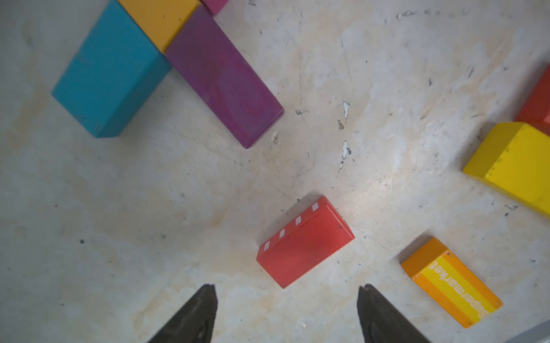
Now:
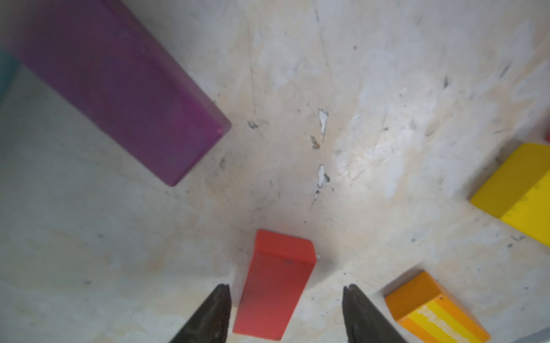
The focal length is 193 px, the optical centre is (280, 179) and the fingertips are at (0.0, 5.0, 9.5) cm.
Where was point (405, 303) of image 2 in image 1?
[418, 264]
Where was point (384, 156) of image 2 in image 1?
[391, 134]
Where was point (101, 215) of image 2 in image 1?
[187, 178]
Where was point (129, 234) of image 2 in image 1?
[202, 194]
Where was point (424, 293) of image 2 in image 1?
[434, 253]
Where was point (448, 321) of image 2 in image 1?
[458, 281]
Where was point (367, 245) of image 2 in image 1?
[382, 210]
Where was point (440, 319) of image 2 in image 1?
[451, 277]
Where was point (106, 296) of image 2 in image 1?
[174, 250]
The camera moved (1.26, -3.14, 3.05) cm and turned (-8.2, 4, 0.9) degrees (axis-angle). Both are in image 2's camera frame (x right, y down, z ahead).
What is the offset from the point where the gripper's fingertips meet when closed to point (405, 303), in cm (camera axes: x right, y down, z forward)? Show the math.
Match in image 1: (418, 264)
Lens distortion: small
Without the rotation = (418, 264) rotated by (8.2, -4, -0.9) degrees = (394, 228)
Parallax in y = 228 - 303 = -75 px
Pixels from centre = 228 - 179 = 49 px
Depth = (focal length * move down - pixels from centre * move ahead) / parallax = (193 * (-3.14) - 49 * 3.05) / (-75) = (-606.02 - 149.45) / (-75) = -755.47 / (-75) = 10.1 cm
Right of the camera: about 6.6 cm
Down from the camera: about 6.1 cm
Offset = (right, down, depth) - fingertips = (6.6, 6.1, 10.1) - (0.0, 5.0, 9.5) = (6.6, 1.1, 0.6) cm
Would the fingertips close on that exact spot? no
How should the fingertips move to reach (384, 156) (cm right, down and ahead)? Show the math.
Match in image 1: (391, 134)
Lens distortion: small
Without the rotation = (391, 134) rotated by (8.2, -4, -0.9) degrees = (377, 104)
Parallax in y = 104 - 156 = -52 px
Pixels from centre = 104 - 179 = -75 px
Depth = (focal length * move down - pixels from centre * move ahead) / parallax = (193 * (-3.14) - (-75) * 3.05) / (-52) = (-606.02 - (-228.75)) / (-52) = -377.27 / (-52) = 7.3 cm
Right of the camera = (x - centre x) * depth / focal length = (384 - 280) * 7.3 / 193 = 3.9 cm
Down from the camera = (y - centre y) * depth / focal length = (156 - 179) * 7.3 / 193 = -0.9 cm
Offset = (right, down, depth) - fingertips = (3.9, -0.9, 7.3) - (0.0, 5.0, 9.5) = (3.9, -5.9, -2.2) cm
Would the fingertips close on that exact spot? no
